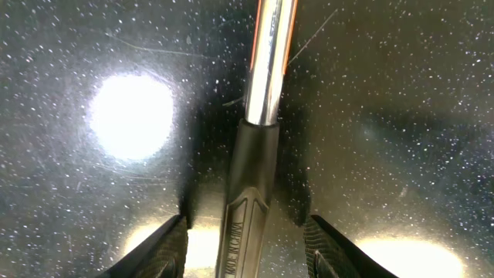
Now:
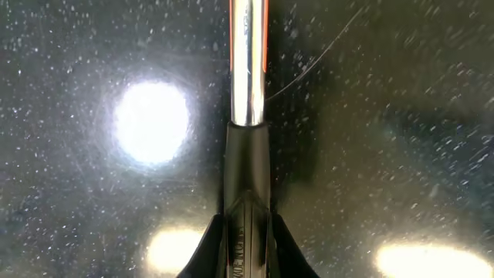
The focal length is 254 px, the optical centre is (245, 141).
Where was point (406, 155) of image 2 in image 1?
[378, 156]
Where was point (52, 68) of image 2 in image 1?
[9, 56]
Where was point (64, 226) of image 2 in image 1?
[25, 226]
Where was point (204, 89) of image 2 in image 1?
[177, 84]
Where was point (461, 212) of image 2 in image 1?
[428, 212]
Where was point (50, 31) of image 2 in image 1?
[6, 15]
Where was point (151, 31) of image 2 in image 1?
[120, 21]
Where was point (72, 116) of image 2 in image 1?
[33, 108]
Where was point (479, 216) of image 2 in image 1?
[444, 215]
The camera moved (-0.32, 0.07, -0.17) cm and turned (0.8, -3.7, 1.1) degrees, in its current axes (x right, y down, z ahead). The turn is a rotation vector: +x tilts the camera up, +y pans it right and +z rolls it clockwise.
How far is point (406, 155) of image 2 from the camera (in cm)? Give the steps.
In image 1: (378, 156)
Lens distortion: small
Corrected for the turn = (378, 156) rotated by (-0.8, 3.7, -1.1) degrees = (400, 157)
Disparity in x = 400 - 406 = -6 px, too small to triangulate
Estimated depth ≈ 9.0 cm
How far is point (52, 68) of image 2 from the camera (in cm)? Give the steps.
In image 1: (9, 56)
Lens distortion: small
Corrected for the turn = (9, 56) rotated by (-0.8, 3.7, -1.1) degrees = (37, 69)
Disparity in x = 37 - 52 = -15 px
Pixels from centre = 37 - 245 = -208 px
Depth = (focal length * move right - pixels from centre * move ahead) / disparity = (254 * (-0.32) - (-208) * (-0.17)) / (-15) = (-81.28 - 35.36) / (-15) = -116.64 / (-15) = 7.8 cm
